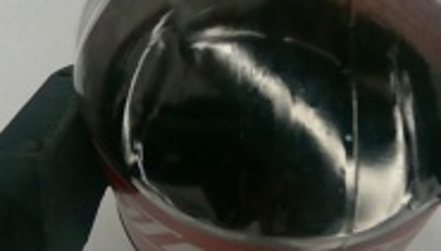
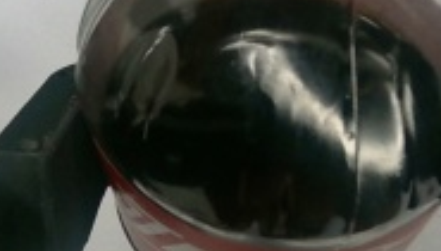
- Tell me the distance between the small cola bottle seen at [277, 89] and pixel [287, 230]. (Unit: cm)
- Approximately 2.0 centimetres
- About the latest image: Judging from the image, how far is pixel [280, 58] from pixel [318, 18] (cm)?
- Approximately 0.7 centimetres
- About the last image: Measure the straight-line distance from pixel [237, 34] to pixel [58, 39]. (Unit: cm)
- Approximately 21.7 centimetres
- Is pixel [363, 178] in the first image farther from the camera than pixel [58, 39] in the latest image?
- Nope
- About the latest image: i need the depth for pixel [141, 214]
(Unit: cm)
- Approximately 8.3 centimetres
